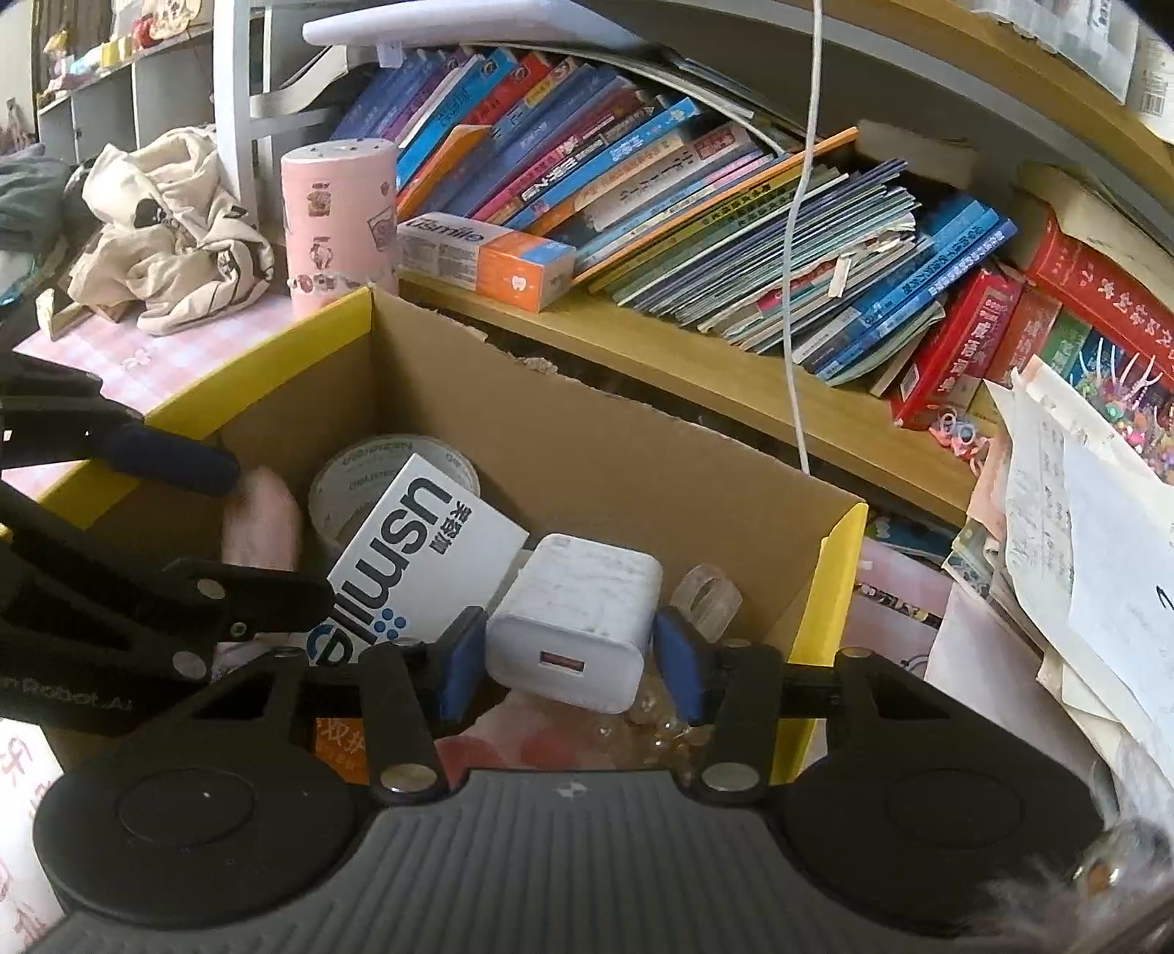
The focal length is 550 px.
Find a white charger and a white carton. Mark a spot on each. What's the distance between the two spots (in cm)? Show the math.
White charger: pixel (569, 634), depth ≈ 12.4 cm
White carton: pixel (434, 551), depth ≈ 18.5 cm
Gap across the image ≈ 4.8 cm
Depth gap = 18.5 − 12.4 = 6.1 cm
Total distance = √(gap across the image² + depth gap²) = √(4.8² + 6.1²) = 7.8 cm
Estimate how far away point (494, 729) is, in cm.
14.9
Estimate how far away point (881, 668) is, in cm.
7.8
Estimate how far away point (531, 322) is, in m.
0.384
